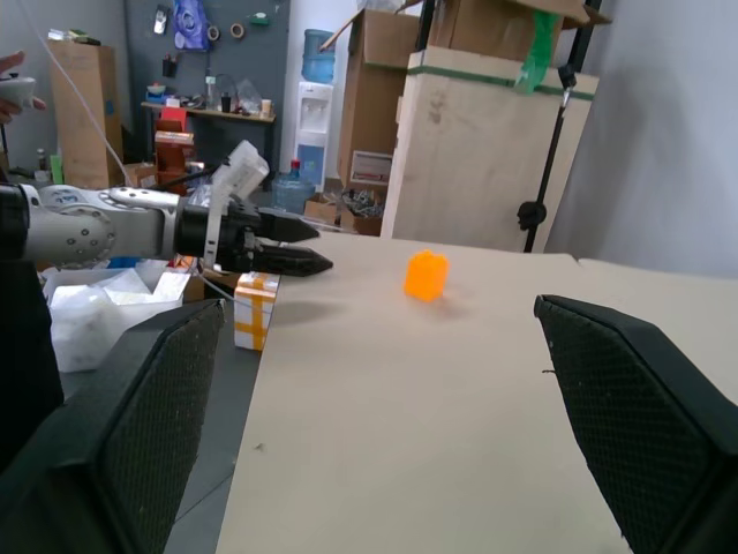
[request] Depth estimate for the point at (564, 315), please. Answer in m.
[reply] It's about 0.094 metres away.
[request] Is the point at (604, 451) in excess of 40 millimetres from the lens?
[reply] yes
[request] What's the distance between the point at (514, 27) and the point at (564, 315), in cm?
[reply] I'd say 110.0 centimetres.
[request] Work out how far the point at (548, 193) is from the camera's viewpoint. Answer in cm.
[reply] Roughly 112.5 centimetres.
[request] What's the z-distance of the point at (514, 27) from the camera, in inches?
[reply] 39.2 inches, roughly.
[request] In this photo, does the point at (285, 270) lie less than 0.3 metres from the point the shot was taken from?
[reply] no
